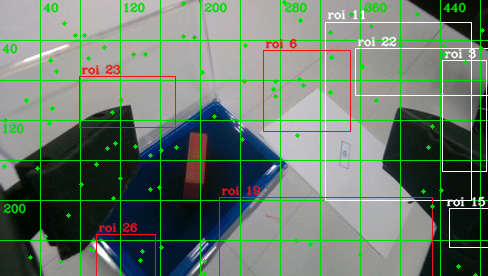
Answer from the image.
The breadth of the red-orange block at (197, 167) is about 10 millimeters.
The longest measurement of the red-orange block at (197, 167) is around 47 millimeters.
